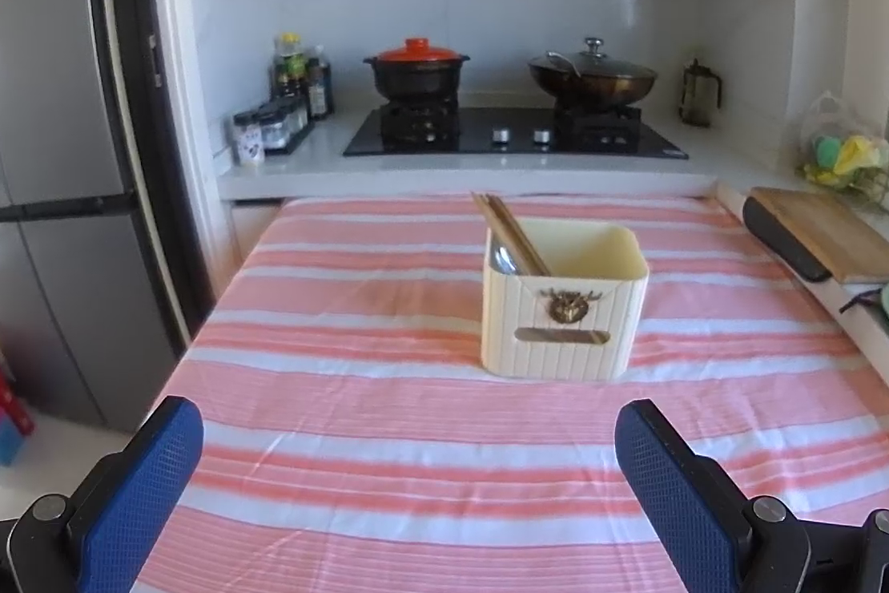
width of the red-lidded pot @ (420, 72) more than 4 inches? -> yes
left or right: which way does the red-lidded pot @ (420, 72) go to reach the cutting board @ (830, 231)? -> right
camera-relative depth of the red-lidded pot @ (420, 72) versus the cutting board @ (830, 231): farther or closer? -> farther
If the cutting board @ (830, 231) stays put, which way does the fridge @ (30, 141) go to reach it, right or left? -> right
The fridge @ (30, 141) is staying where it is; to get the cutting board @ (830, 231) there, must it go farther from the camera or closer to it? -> farther
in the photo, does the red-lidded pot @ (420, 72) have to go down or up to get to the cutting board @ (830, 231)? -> down
